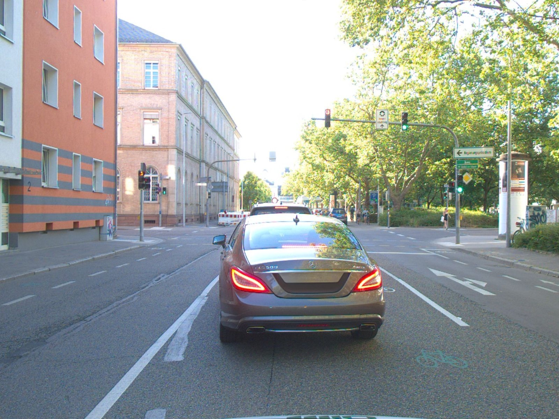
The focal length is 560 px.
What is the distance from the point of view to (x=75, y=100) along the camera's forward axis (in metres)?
22.9

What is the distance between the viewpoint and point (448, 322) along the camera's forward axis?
25.3 ft

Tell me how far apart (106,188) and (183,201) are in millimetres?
21793

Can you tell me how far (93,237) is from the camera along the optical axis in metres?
25.0

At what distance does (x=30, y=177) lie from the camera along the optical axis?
18.6 meters

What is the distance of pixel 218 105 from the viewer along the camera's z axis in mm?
67929

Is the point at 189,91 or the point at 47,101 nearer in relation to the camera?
the point at 47,101

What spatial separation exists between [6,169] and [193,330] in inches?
462

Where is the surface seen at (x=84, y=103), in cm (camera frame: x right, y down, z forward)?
(-794, -412, 2324)

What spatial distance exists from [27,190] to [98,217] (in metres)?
6.78

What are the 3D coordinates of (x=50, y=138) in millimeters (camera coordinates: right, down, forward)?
(-8022, -2386, 20074)

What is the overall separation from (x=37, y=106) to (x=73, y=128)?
3.16 metres

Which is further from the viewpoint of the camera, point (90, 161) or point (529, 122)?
point (529, 122)

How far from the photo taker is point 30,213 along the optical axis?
18.6 meters

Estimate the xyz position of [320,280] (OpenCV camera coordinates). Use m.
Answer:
(0.42, 0.69, 5.72)

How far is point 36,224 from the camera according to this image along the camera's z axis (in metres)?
19.1

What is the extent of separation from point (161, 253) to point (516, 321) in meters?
14.4

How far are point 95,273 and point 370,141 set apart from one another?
3836cm

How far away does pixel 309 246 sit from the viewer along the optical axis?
20.0ft

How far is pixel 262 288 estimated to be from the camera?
5.70 m

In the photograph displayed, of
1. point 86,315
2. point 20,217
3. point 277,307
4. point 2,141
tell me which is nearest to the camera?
point 277,307

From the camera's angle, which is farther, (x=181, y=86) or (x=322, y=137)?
(x=322, y=137)

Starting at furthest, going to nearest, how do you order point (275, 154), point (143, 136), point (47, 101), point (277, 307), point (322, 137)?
point (322, 137), point (275, 154), point (143, 136), point (47, 101), point (277, 307)
